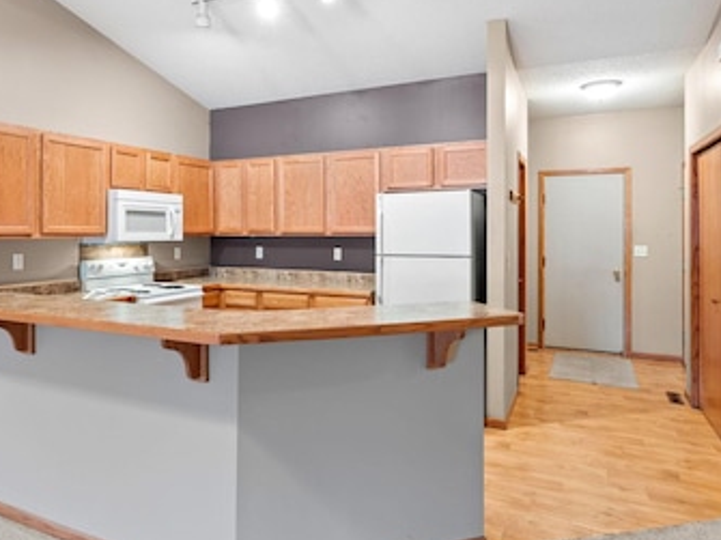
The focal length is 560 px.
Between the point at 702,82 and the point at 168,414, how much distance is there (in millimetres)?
4319

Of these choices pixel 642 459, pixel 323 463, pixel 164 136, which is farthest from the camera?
pixel 164 136

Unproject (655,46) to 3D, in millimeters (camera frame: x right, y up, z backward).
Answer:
(2154, 1675, -4258)

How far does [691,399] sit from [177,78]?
17.1 ft

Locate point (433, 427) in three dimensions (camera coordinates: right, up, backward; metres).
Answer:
(0.28, -0.63, -2.42)

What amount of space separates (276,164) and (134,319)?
11.4ft

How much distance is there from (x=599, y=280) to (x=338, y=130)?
11.1 ft

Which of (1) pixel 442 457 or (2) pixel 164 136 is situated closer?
(1) pixel 442 457

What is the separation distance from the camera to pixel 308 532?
221 centimetres

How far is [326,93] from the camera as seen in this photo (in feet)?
17.5

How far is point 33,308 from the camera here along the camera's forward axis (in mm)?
2255

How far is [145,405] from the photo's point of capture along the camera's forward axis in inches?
88.3

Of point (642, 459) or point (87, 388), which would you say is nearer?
point (87, 388)

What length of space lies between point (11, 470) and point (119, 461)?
77 cm

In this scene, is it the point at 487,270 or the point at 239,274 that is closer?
the point at 487,270

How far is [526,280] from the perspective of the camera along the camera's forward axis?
244 inches

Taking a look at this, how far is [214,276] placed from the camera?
581 centimetres

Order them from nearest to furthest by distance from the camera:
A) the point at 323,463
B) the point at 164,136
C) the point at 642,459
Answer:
1. the point at 323,463
2. the point at 642,459
3. the point at 164,136

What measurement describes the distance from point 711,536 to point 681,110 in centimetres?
468

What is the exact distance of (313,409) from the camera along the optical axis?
85.3 inches

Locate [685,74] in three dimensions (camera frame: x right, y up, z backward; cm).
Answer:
(272, 168, -492)

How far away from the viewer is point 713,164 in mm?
3995

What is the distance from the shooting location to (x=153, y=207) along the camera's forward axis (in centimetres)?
462
